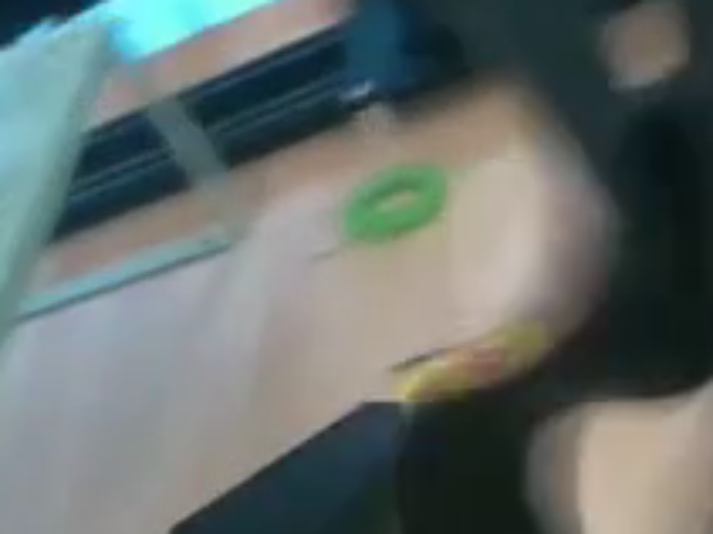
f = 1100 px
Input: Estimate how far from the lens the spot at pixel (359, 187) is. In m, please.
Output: ~0.567 meters
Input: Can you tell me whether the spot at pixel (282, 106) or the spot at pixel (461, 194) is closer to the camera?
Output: The spot at pixel (461, 194)
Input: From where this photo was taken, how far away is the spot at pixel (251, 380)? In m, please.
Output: ~0.506 meters
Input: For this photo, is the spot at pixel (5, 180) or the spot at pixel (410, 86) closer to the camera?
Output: The spot at pixel (5, 180)
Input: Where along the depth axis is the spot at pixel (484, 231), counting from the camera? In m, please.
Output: ~0.499 meters
